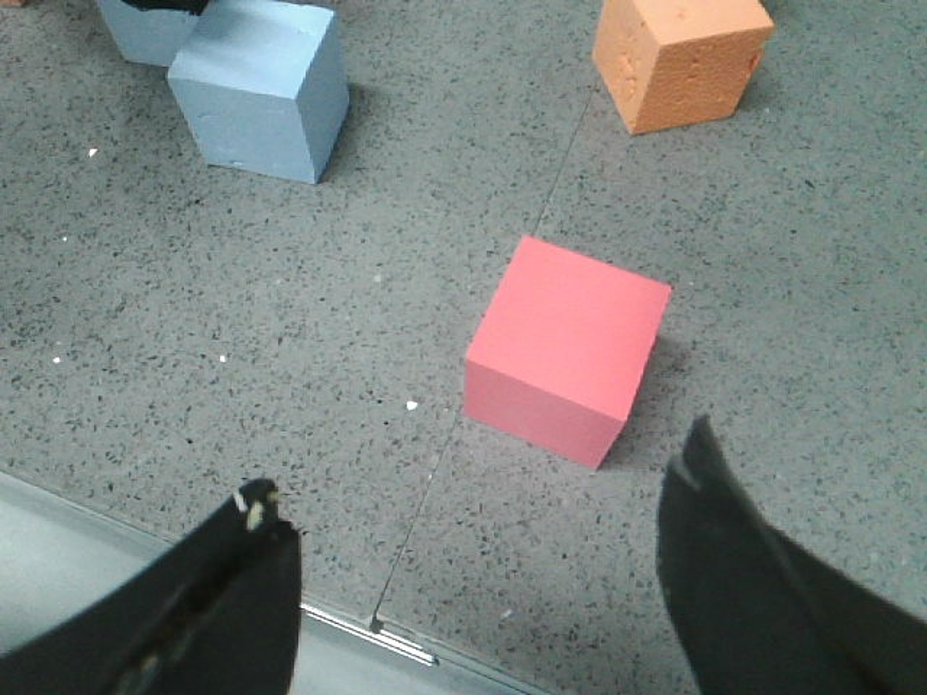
[INFO] remaining TCP advance to the blue block at column 255, row 78: 9.6 in
[INFO] the blue block at column 255, row 78 left/right of gripper: left
